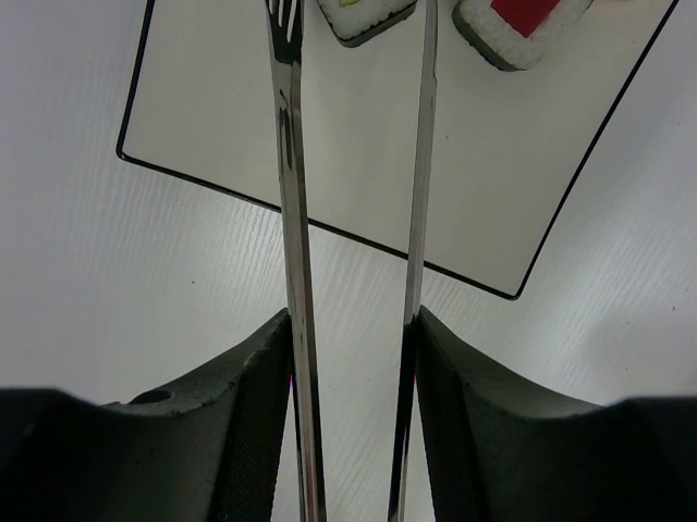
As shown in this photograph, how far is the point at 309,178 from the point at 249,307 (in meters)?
0.087

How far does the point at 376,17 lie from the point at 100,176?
6.51 inches

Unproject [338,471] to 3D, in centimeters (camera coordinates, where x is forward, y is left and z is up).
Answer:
(30.2, 1.2, -14.9)

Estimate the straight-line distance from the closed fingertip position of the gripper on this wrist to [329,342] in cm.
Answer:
11.9

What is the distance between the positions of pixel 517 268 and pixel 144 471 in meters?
0.225

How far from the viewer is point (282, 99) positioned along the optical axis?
0.210 meters

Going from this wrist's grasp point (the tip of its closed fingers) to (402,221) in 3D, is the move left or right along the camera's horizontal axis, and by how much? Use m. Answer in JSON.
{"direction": "right", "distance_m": 0.028}

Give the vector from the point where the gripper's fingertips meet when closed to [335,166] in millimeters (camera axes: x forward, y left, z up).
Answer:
(72, 8, 68)

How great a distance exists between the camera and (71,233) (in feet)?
0.794

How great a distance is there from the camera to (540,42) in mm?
175

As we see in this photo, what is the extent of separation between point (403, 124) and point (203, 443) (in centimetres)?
18.5

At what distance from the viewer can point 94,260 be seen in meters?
0.248

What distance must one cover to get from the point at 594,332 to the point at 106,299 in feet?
0.973

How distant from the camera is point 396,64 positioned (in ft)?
0.667

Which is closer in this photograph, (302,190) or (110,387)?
(302,190)

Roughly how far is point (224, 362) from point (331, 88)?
15.7cm

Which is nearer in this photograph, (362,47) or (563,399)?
(563,399)

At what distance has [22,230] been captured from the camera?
9.51 inches

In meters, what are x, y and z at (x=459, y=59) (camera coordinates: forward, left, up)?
(0.202, -0.050, 0.097)

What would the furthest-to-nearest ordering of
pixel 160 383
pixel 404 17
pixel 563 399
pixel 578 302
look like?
pixel 160 383, pixel 578 302, pixel 404 17, pixel 563 399

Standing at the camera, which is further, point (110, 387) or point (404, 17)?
point (110, 387)

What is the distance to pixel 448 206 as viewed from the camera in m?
0.228

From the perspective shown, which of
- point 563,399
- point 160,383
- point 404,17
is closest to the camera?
point 563,399

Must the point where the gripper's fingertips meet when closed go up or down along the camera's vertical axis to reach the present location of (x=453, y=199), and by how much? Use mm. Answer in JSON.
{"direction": "up", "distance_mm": 52}

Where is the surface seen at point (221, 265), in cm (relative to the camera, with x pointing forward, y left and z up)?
(24.7, 7.7, -0.2)

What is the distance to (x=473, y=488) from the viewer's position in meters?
0.074

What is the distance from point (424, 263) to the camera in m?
0.242
